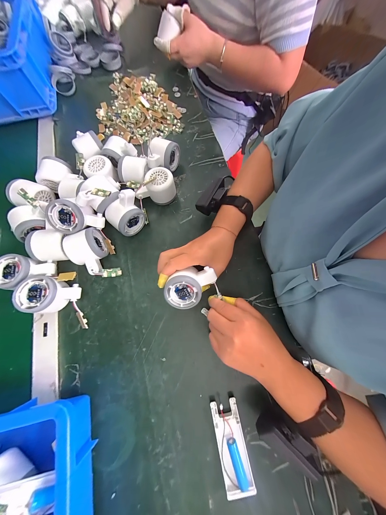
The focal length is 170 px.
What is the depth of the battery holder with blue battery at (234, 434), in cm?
23.7
